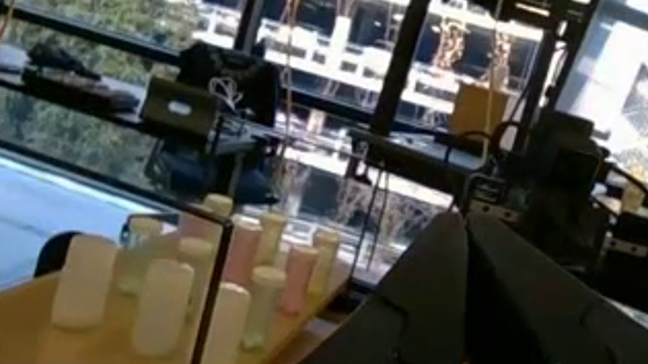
The distance from the camera to point column 332, row 13 comes out to 2.85 m.
Measured from the camera, the farther of point column 62, row 68 and point column 237, row 48 is point column 237, row 48.
The camera is separated from point column 11, row 338 by 0.48 m.
A straight line from point column 237, row 48 to point column 332, row 198 would be 0.80 m long.
Along the camera's viewing axis, point column 235, row 73 is 2.62 m out.
In this image, the depth of point column 332, row 198 is roughly 2.91 m.
From the viewpoint of this photo, point column 254, row 89 is 2.70 m away.
